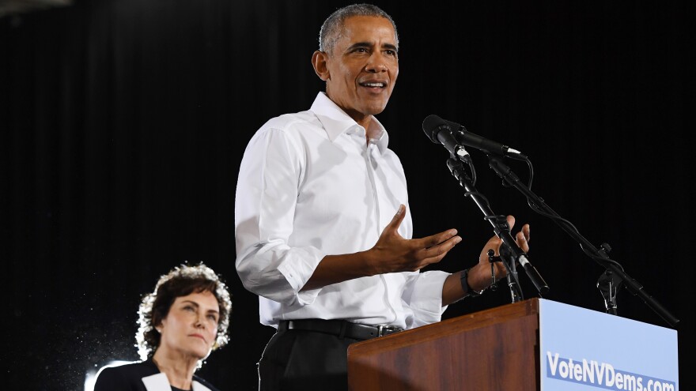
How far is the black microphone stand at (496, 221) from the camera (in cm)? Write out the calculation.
Opposite edges: (453, 156), (540, 295)
Real size ≈ 35.1 cm
Size in the image = √((540 - 453)² + (295 - 156)²) = 164 px
Focal length ≈ 4300 px
Depth = focal length · real size / size in the image = 4300 · 35.1 / 164 = 920.3 cm
